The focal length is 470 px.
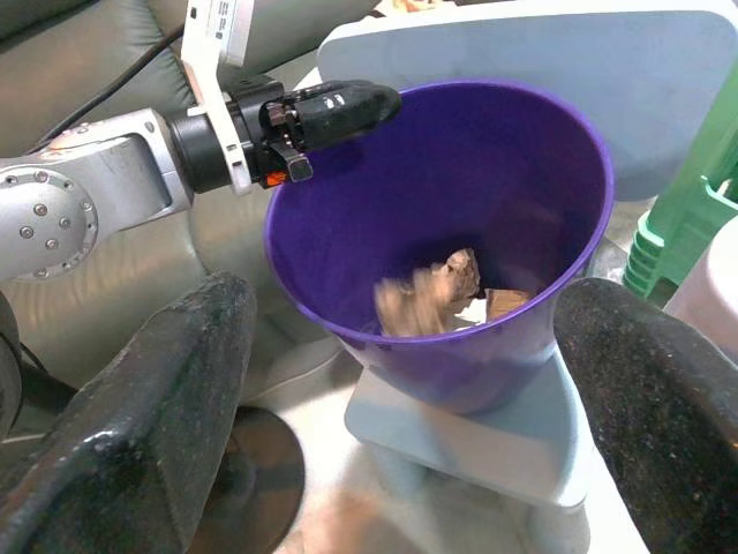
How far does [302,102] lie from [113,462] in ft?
0.792

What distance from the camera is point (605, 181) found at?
31.1cm

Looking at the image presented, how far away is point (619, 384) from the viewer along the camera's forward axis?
7.7cm

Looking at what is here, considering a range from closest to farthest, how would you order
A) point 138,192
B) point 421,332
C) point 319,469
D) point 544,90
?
point 138,192
point 544,90
point 421,332
point 319,469

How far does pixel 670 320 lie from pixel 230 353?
7.4 centimetres

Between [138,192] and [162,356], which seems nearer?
[162,356]

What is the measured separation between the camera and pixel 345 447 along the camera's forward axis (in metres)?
0.866

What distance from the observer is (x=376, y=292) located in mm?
569

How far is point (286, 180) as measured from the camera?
10.85 inches

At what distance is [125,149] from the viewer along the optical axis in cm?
23.3

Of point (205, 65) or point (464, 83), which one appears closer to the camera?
point (205, 65)

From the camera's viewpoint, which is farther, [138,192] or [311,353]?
[311,353]

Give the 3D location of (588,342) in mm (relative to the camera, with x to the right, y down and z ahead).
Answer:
(41, 13, 87)

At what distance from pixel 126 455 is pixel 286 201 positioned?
1.242 feet

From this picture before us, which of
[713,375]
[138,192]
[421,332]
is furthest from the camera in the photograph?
[421,332]

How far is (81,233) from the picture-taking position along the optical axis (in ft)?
0.744

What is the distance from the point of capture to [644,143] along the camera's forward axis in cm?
41.3

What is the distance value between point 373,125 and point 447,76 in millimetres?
204

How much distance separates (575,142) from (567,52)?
0.085 meters

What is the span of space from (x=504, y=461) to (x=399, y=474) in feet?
0.813

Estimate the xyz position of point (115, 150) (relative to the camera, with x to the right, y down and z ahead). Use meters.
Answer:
(-0.123, -0.058, 0.230)

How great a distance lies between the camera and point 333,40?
1.549 ft

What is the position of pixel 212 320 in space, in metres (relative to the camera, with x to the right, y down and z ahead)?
(-0.026, 0.008, 0.078)
